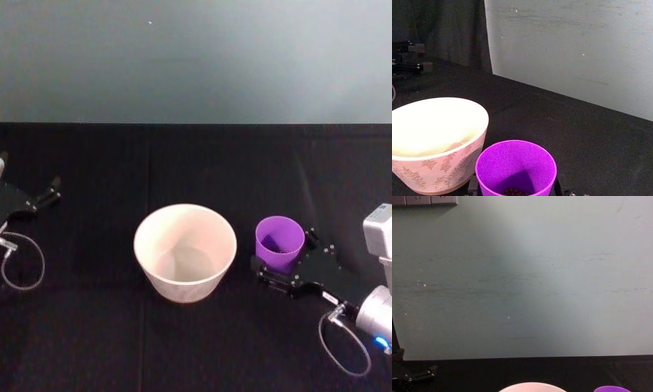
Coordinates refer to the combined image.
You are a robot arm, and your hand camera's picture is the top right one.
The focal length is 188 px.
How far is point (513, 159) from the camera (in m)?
0.160
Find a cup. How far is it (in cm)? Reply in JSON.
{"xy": [517, 176], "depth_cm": 16.5}
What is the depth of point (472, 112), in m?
0.270
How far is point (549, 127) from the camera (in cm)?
34.4
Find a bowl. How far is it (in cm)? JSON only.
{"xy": [424, 128], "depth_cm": 27.4}
